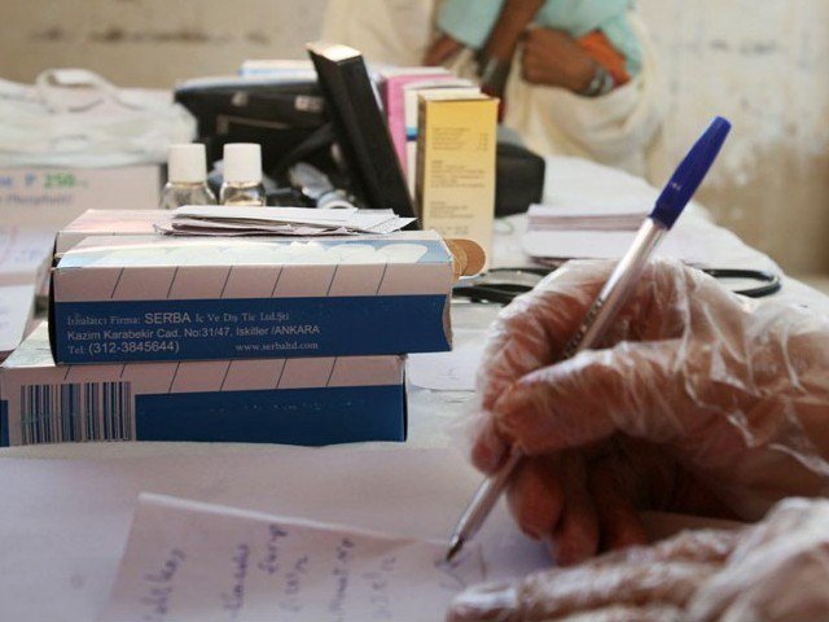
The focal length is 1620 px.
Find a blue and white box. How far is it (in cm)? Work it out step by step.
Location: (251, 297)
Edges: (53, 301), (450, 293)
Apparent size = sqrt((450 - 53)**2 + (301 - 293)**2) = 397 px
Physical size ~ 13.7 cm
Distance = focal length * physical size / apparent size = 1620 * 13.7 / 397 = 55.9 cm
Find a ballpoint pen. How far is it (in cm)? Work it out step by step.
Location: (609, 303)
Edges: (446, 556), (722, 121)
Apparent size = sqrt((722 - 446)**2 + (556 - 121)**2) = 515 px
Physical size ~ 16.5 cm
Distance = focal length * physical size / apparent size = 1620 * 16.5 / 515 = 51.9 cm
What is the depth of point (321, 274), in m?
0.56
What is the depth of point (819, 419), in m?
0.50
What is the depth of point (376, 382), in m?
0.57
